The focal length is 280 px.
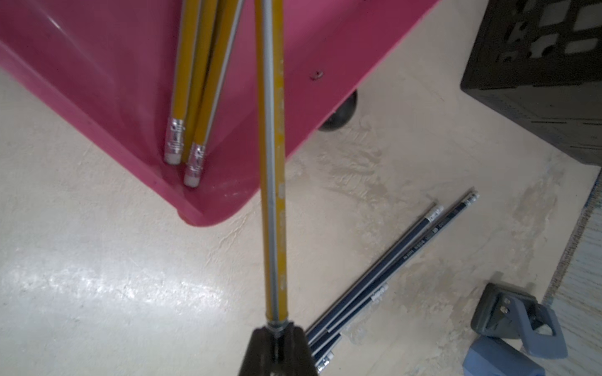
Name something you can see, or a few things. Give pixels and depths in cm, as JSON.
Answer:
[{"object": "open pink drawer", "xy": [80, 37], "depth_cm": 10.8}]

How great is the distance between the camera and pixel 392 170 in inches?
9.04

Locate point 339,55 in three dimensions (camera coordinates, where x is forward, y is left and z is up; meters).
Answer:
(0.135, -0.018, 0.060)

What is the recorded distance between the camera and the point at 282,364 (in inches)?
3.31

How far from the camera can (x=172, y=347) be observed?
18.1 centimetres

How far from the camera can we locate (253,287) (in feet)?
0.65

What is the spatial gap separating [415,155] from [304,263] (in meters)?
0.12

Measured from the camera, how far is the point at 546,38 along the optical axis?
198mm

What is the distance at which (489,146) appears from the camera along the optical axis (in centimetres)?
27.7

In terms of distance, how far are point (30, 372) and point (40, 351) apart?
0.043ft

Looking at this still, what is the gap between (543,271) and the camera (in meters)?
0.38

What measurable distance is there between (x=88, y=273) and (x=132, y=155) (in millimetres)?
104

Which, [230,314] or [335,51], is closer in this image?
[335,51]

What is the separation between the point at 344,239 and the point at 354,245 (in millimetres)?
12

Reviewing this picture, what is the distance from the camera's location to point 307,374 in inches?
2.83

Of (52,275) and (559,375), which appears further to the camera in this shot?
(559,375)

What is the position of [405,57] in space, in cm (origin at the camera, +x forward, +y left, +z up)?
(21.0, -7.6, 9.0)

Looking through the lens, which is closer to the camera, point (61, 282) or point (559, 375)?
point (61, 282)
